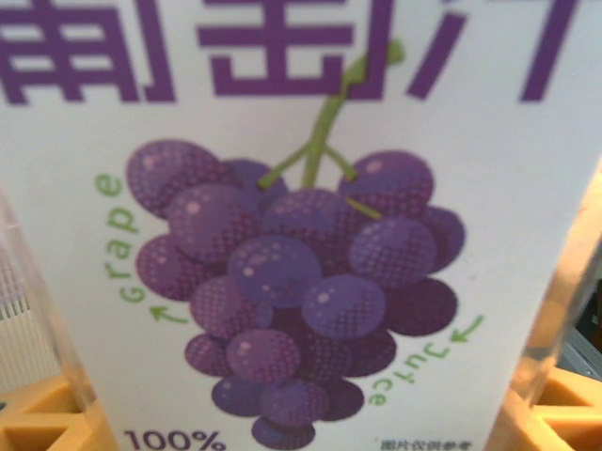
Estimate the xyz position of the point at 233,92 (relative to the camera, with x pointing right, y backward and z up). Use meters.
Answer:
(-0.005, -0.031, 0.011)

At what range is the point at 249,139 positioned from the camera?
0.106 feet

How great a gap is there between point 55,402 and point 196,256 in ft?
0.168

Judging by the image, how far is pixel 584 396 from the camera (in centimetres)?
6.1

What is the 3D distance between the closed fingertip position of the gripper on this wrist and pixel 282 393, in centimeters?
4.9

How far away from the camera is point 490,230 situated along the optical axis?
0.035 metres

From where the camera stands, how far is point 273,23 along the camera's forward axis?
2.8 cm

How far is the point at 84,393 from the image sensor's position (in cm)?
4.9

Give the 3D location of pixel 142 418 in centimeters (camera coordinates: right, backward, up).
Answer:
(-2.1, -5.0, -2.7)

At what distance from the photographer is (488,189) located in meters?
0.034

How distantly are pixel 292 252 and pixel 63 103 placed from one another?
0.024 meters

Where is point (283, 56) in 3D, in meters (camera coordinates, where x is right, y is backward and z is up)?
(-0.001, -0.029, 0.013)

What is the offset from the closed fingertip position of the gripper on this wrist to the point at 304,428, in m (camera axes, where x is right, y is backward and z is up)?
(0.000, 0.044, 0.006)

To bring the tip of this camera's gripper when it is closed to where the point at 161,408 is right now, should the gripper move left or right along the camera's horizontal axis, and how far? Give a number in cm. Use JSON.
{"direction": "left", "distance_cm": 1.9}

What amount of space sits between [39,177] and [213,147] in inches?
0.67

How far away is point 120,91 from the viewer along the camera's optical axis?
31mm

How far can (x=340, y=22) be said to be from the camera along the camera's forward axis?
28mm

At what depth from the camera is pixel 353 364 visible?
0.144 ft

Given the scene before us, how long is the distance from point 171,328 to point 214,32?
31mm
